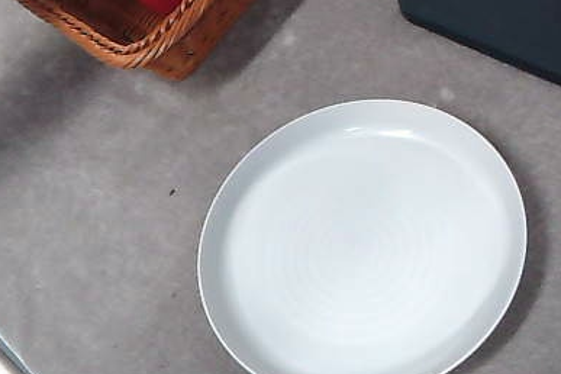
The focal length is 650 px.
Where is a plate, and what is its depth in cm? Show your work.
Position in the image: (361, 251)
Edge pixels: (202, 305), (522, 198)
Apparent span = √((522 − 202)² + (305 − 198)²) = 337 px
Actual span ≈ 18.7 cm
Depth = focal length × actual span / apparent span = 650 × 18.7 / 337 = 36.1 cm
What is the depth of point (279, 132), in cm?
41.5
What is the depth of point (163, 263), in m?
0.432
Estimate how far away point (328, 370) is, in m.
0.357
